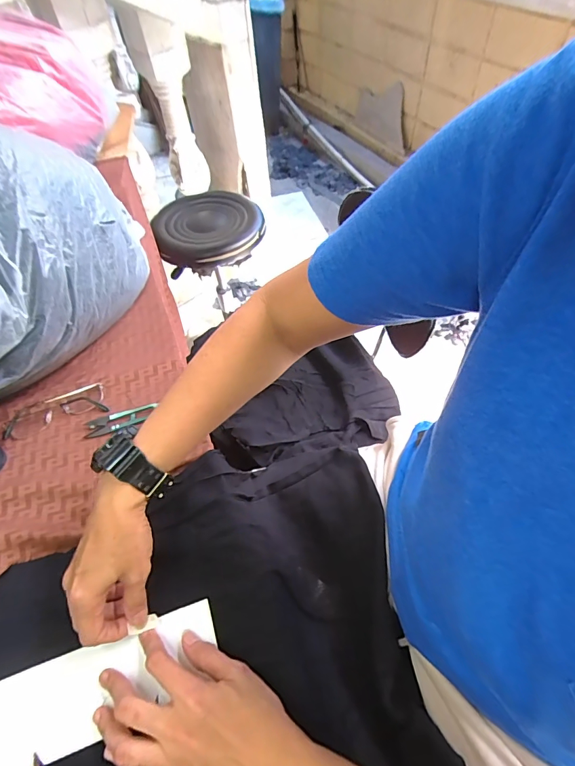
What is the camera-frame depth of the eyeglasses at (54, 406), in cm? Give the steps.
Edges: (4, 427), (104, 397)
Physical size across the view ≈ 14.0 cm
Size in the image = √((104 − 4)² + (427 − 397)²) = 104 px
Focal length ≈ 390 px
Distance from the camera = focal length × physical size ÷ size in the image = 390 × 14.0 ÷ 104 = 52.5 cm
